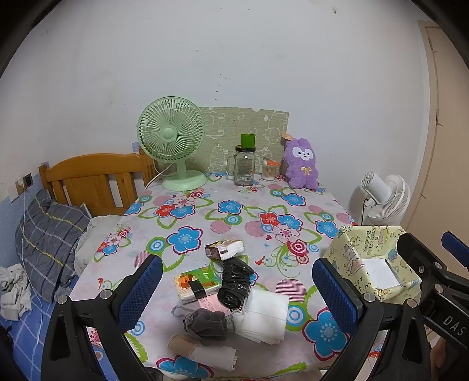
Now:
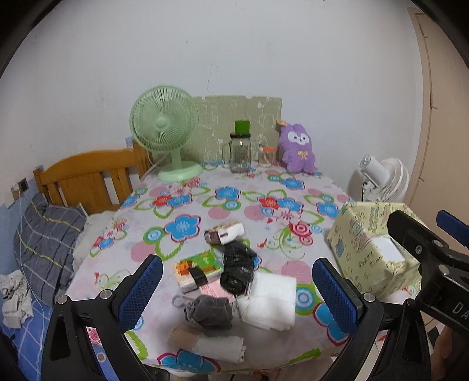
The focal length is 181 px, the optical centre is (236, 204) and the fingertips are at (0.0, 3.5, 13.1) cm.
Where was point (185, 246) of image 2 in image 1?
[186, 258]
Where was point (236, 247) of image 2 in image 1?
[234, 264]
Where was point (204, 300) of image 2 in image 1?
[202, 313]
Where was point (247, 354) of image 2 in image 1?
[239, 363]
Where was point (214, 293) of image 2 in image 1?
[212, 306]
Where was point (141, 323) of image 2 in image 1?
[142, 329]
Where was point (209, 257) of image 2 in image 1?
[209, 273]
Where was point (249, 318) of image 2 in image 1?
[242, 331]
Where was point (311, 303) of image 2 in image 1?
[301, 320]
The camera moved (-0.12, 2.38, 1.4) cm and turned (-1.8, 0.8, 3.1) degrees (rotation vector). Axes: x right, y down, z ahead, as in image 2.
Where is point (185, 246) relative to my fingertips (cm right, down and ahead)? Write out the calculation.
Same point in image 1: (186, 258)
Lens distortion: too large to triangulate
Depth ≈ 33.0 cm
Right of the camera ≈ -9.8 cm
Down from the camera ≈ 8.0 cm
From the fingertips = (right, down, depth) − fingertips = (-9.8, 8.0, 33.0) − (0.0, 3.5, 13.1) = (-9.8, 4.5, 19.9) cm
Between the fingers? no
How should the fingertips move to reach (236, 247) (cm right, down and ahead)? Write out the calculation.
Same point in image 1: (234, 264)
Lens distortion: too large to triangulate
Depth ≈ 28.2 cm
Right of the camera = (x − centre x) × depth / focal length = (236 − 236) × 28.2 / 181 = 0.0 cm
Down from the camera = (y − centre y) × depth / focal length = (247 − 204) × 28.2 / 181 = 6.7 cm
From the fingertips = (right, down, depth) − fingertips = (0.0, 6.7, 28.2) − (0.0, 3.5, 13.1) = (0.0, 3.2, 15.1) cm
Between the fingers? no
